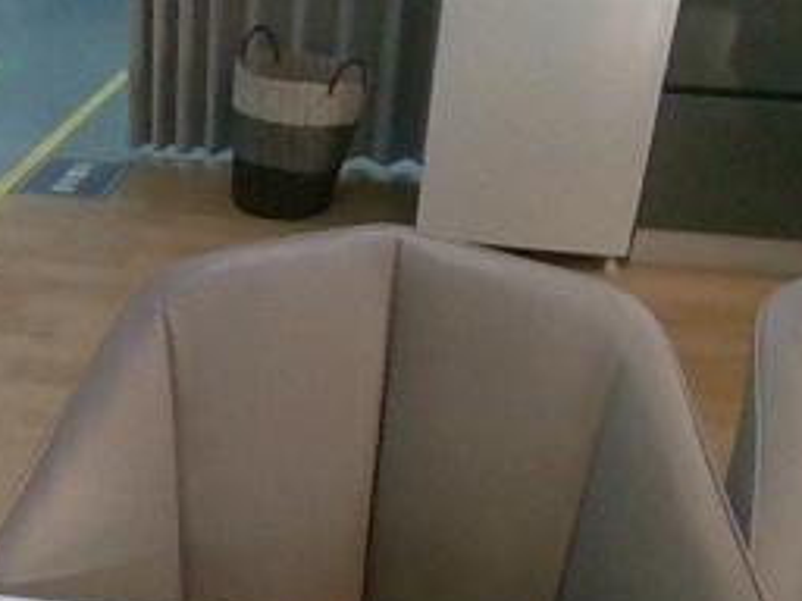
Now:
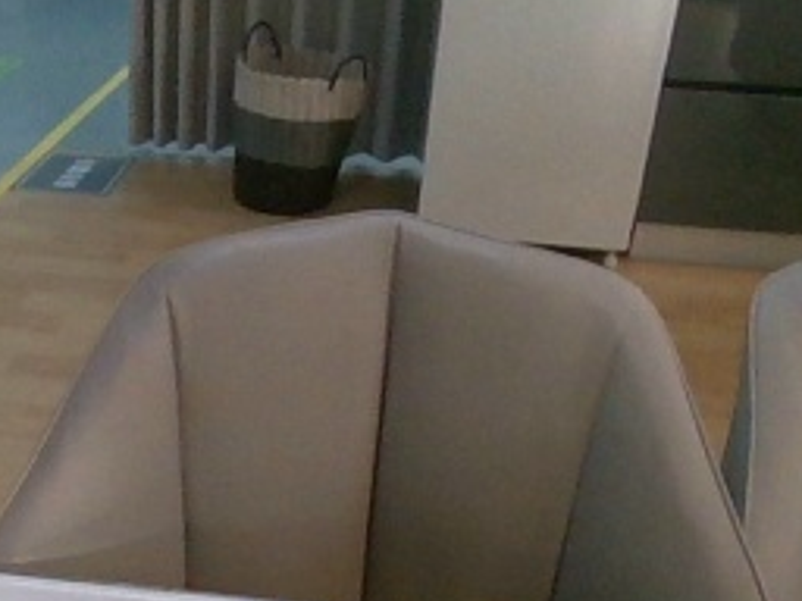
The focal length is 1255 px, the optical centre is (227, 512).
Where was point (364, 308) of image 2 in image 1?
[364, 324]
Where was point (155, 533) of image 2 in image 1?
[150, 552]
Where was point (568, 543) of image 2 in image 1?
[570, 563]
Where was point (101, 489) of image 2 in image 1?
[96, 508]
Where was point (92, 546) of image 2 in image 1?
[87, 565]
